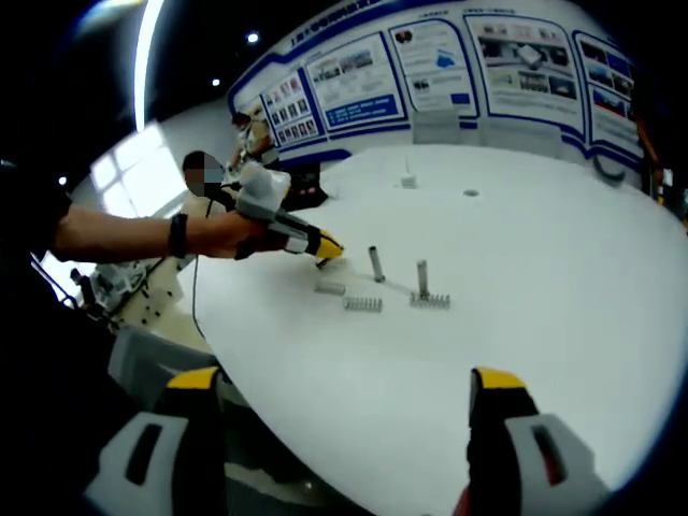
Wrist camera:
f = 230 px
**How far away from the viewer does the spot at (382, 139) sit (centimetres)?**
226.2

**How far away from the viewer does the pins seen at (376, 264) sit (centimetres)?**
31.4

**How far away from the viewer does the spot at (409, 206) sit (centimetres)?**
49.2

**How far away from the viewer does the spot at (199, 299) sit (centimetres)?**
44.1

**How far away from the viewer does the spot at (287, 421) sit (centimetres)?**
19.8

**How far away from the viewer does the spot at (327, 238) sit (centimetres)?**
36.7

